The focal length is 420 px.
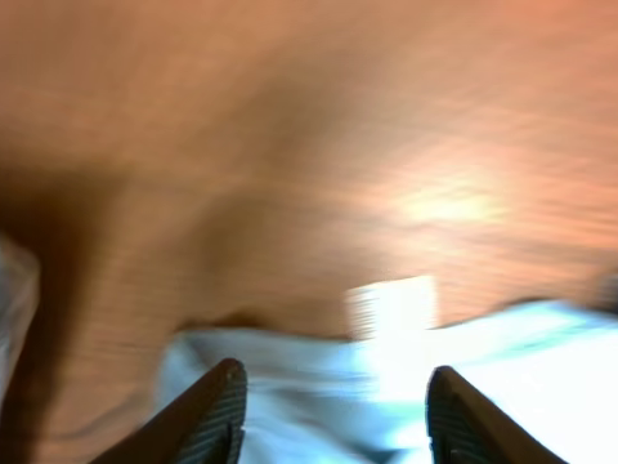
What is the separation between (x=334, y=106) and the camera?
0.555ft

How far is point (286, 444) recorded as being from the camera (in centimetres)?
17.6

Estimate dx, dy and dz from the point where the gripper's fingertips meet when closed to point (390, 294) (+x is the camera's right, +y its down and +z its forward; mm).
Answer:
(28, -8, 78)

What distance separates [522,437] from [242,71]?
15.7cm

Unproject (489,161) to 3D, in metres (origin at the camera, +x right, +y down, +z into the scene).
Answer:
(0.075, -0.029, 0.167)

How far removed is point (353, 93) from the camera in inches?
6.63

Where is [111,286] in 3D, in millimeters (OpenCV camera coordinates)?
(-81, 23, 179)

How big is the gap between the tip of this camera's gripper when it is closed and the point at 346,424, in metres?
0.095

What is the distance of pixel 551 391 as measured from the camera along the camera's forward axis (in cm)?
17.2

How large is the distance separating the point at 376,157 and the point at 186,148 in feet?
0.254

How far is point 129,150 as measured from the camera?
0.175 metres

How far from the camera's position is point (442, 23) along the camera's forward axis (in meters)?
0.165

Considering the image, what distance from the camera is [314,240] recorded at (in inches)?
6.81

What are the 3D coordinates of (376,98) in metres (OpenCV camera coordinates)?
(0.028, -0.054, 0.168)

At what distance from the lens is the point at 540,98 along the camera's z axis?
165 mm

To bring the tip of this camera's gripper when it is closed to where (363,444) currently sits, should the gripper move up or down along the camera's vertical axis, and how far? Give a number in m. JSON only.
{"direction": "down", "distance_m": 0.057}

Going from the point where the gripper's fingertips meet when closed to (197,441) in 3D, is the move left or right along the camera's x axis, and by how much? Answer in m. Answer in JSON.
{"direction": "left", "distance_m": 0.024}

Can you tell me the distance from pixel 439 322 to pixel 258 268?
3.13 inches

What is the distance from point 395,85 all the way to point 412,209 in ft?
0.166

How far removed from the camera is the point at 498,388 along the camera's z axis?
0.567ft

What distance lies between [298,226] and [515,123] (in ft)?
0.326

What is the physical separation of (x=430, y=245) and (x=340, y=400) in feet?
0.247
